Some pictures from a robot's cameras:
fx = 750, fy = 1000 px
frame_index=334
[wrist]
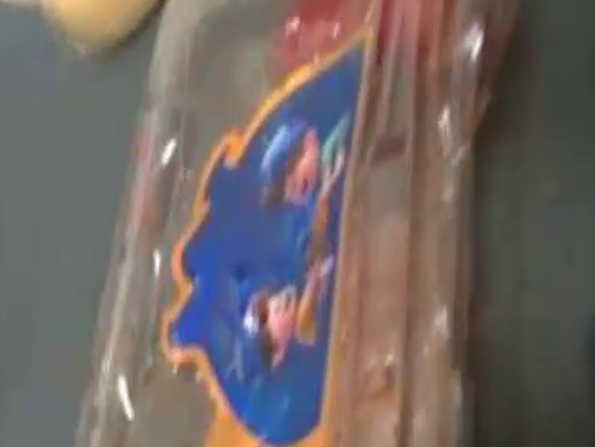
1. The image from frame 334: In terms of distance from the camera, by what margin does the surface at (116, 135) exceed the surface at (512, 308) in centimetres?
11.3
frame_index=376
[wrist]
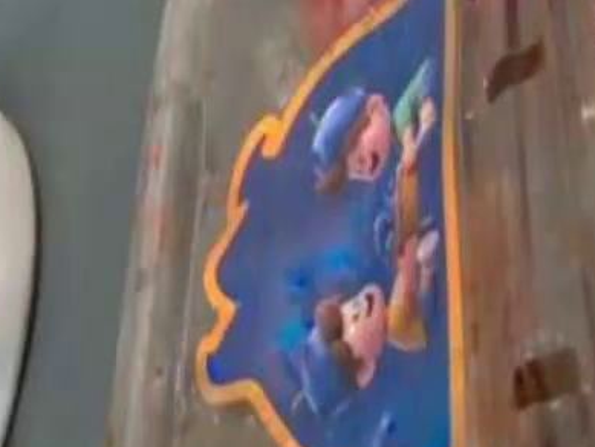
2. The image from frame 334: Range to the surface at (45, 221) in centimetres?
27.6
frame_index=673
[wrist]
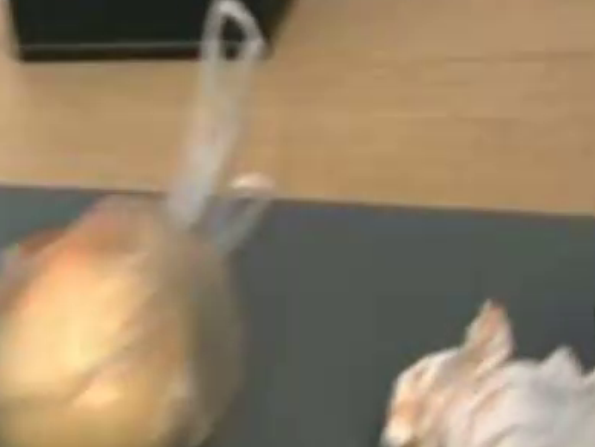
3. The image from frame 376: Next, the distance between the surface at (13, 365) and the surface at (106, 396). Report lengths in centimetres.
4.9
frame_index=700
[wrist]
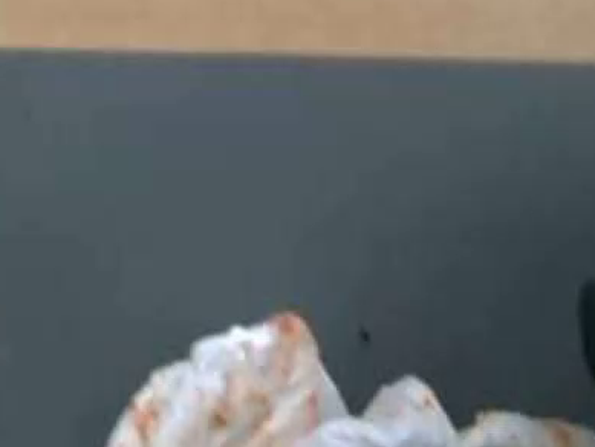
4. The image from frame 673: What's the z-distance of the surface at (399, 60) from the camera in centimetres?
46.1
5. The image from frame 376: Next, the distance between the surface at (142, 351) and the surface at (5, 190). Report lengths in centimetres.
8.9
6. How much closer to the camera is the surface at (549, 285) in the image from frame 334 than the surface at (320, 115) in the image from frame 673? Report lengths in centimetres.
27.4
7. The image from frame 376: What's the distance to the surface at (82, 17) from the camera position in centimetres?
27.7
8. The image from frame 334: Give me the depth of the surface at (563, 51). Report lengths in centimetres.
16.4
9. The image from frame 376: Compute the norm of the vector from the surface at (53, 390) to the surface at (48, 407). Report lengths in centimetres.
0.4
